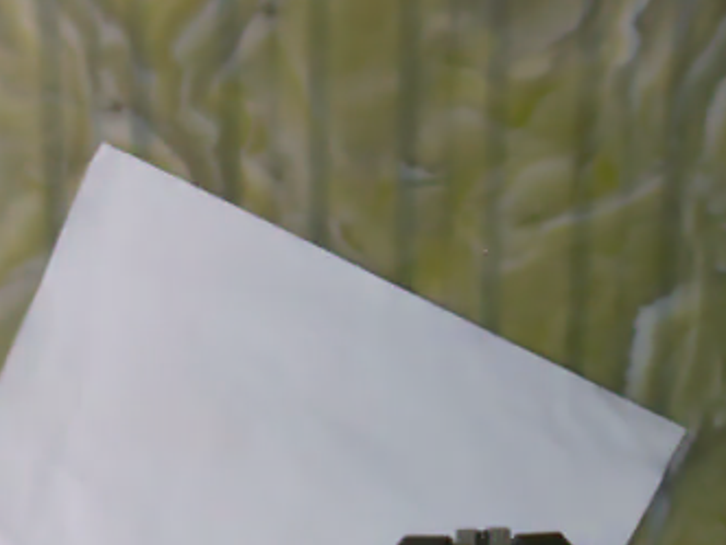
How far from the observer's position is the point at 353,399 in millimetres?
467

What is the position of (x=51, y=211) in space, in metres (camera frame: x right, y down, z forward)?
(-0.140, -0.028, 0.477)

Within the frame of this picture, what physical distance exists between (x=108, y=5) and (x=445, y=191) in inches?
6.62

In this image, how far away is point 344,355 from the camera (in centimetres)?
46.4

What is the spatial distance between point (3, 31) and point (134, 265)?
0.12 metres

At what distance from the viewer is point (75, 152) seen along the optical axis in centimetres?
47.0

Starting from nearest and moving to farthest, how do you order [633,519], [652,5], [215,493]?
[652,5] → [633,519] → [215,493]

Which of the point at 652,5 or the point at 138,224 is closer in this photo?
the point at 652,5

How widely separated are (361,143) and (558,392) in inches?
5.73

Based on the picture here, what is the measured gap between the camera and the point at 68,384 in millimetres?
488

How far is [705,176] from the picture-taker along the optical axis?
42.5 cm

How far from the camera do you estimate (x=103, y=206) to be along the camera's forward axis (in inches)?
18.56

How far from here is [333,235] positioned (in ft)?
1.50

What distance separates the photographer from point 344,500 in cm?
47.5

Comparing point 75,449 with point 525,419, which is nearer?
point 525,419

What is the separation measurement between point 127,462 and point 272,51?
205mm

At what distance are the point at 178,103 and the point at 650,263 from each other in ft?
0.73

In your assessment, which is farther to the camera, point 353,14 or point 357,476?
point 357,476

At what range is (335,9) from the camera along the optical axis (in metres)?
0.44

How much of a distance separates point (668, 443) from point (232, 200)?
9.03 inches

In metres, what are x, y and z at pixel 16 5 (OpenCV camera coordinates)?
(-0.151, -0.117, 0.464)

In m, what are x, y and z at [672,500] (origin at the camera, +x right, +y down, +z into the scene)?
(0.145, 0.107, 0.450)

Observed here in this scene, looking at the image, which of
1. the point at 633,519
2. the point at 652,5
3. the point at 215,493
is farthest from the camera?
the point at 215,493
